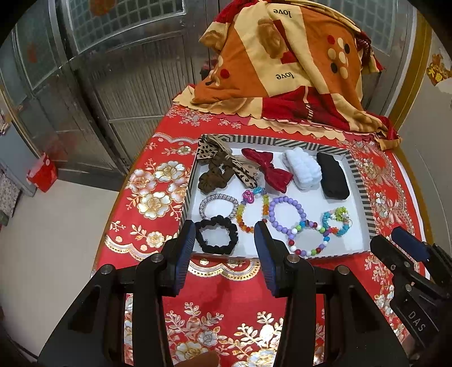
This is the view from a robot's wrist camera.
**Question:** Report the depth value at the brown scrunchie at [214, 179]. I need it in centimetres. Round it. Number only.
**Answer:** 29

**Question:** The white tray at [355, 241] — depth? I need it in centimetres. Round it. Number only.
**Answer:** 24

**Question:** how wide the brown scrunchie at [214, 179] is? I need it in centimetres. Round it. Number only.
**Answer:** 4

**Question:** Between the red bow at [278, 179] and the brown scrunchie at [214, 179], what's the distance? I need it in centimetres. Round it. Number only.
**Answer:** 11

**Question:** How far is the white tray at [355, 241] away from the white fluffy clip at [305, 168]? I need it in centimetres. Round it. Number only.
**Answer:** 17

